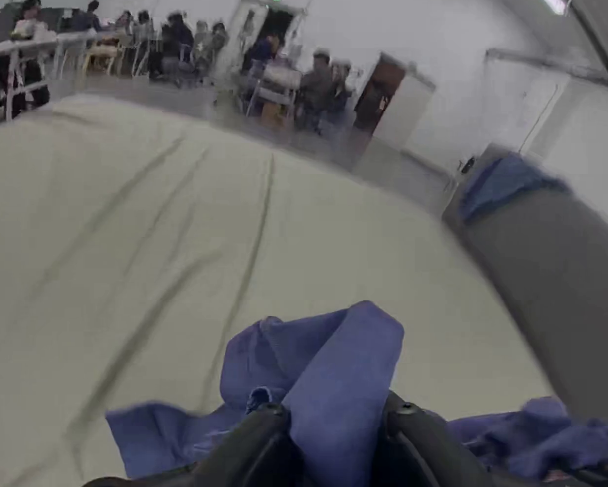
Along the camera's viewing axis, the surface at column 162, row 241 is 48.3 cm out.
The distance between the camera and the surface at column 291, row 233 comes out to 67.5 cm.
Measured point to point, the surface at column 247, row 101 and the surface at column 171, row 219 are 371.6 cm apart.
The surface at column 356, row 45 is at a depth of 556.4 cm.
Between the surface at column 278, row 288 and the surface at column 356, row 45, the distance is 706.2 cm.
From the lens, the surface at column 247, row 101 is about 364.5 cm away.
